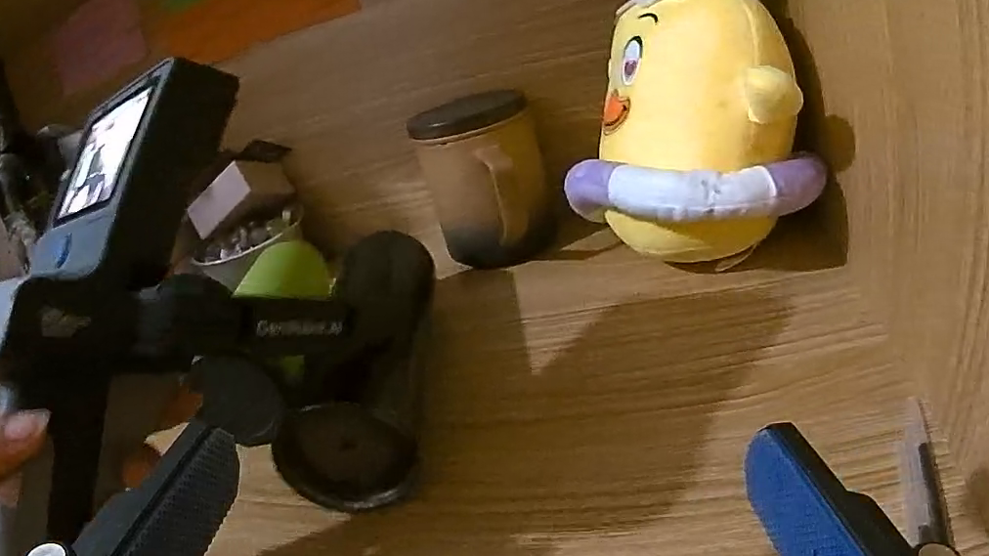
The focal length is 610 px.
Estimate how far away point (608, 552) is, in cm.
20.3
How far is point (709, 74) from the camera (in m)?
0.297
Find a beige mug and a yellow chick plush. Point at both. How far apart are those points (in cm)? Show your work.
Beige mug: pixel (481, 160), depth ≈ 40.4 cm
Yellow chick plush: pixel (693, 174), depth ≈ 29.4 cm
Gap in the image plane ≈ 11.2 cm
Depth gap = 40.4 - 29.4 = 11.0 cm
Straight-line distance = sqrt(gap in the image plane^2 + depth gap^2) = sqrt(11.2^2 + 11.0^2) = 15.7 cm
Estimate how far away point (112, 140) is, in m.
0.176
